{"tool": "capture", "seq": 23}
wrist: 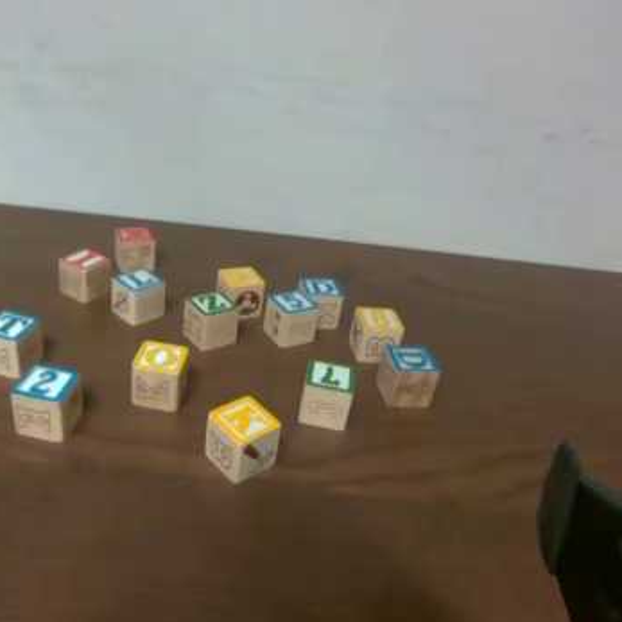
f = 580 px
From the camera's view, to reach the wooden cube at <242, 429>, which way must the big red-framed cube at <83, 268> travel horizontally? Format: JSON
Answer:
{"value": "right"}
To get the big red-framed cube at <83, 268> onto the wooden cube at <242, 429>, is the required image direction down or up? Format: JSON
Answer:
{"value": "down"}
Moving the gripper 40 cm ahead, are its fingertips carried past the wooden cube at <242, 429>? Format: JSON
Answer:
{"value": true}
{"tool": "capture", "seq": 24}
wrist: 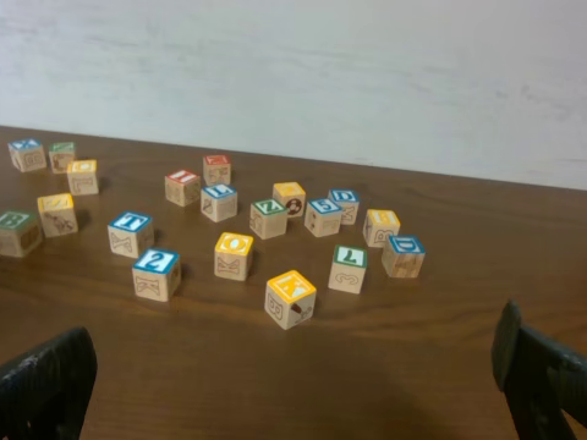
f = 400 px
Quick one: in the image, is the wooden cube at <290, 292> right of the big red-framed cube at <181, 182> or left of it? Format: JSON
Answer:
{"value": "right"}
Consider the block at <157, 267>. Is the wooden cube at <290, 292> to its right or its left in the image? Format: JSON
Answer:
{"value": "right"}
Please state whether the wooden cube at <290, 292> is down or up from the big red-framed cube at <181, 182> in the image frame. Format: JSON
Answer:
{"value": "down"}
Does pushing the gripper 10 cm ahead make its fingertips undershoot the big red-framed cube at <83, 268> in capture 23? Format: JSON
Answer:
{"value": true}
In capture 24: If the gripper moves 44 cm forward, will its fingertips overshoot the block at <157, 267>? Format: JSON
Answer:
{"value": true}
